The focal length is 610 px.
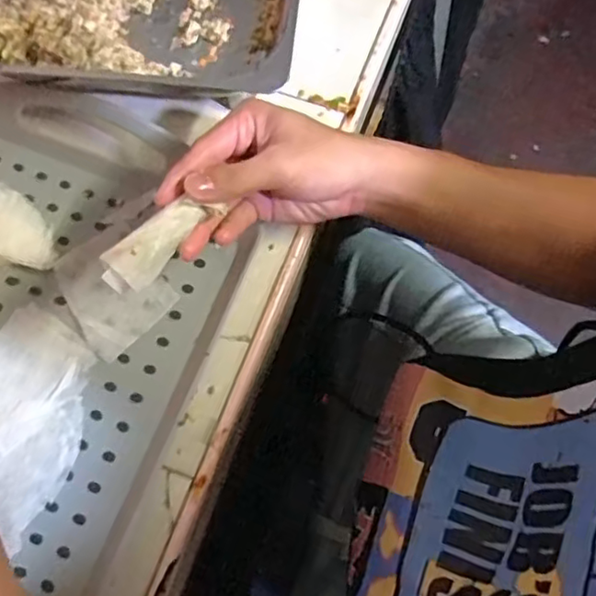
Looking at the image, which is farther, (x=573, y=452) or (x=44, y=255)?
(x=44, y=255)

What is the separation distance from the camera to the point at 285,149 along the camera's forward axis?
37.2 centimetres

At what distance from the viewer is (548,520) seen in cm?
35.4

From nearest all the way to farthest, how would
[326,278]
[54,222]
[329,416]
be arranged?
[54,222] → [329,416] → [326,278]

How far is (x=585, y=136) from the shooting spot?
147.3 cm

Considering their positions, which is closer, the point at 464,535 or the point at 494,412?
the point at 464,535

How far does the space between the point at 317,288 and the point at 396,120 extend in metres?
0.27

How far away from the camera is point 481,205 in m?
0.41

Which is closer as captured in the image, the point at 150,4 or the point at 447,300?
the point at 150,4

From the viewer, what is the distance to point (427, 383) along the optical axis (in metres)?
0.46

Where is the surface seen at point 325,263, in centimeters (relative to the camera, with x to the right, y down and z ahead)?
(3.4, -4.5, 76.5)

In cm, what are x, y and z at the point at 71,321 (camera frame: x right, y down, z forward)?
(-16.3, 1.6, 43.6)

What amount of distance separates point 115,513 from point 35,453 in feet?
0.22

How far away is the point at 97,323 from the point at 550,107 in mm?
1393

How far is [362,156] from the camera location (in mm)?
390

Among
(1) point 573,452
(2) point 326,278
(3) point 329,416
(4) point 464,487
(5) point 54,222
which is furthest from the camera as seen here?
(2) point 326,278

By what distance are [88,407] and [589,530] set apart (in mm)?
313

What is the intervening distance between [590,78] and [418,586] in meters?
1.48

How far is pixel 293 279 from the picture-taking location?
17.60 inches

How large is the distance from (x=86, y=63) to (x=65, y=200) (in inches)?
4.11

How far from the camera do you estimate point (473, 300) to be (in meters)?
0.66

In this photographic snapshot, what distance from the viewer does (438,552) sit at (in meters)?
0.40

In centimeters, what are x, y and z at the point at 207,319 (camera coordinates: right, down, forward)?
(-6.5, 1.5, 43.6)
